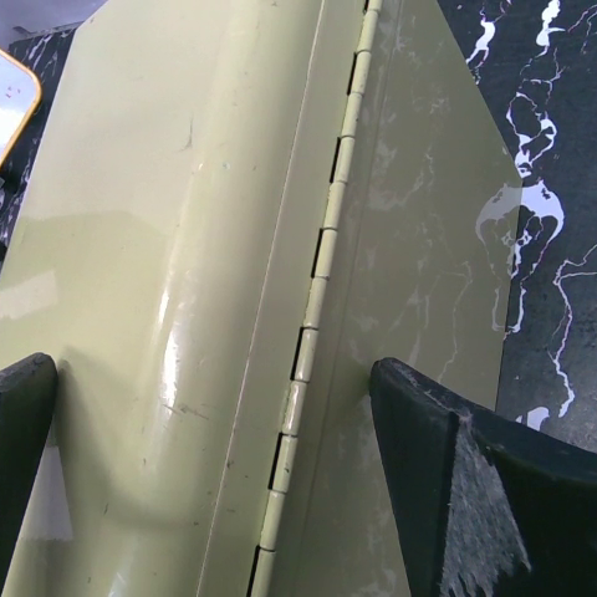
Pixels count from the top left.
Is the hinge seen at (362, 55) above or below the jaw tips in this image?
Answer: Above
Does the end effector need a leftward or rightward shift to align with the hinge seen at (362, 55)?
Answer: Right
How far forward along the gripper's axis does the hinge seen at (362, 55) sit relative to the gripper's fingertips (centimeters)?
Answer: 5.9 cm
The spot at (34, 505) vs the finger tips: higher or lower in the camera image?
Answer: Lower
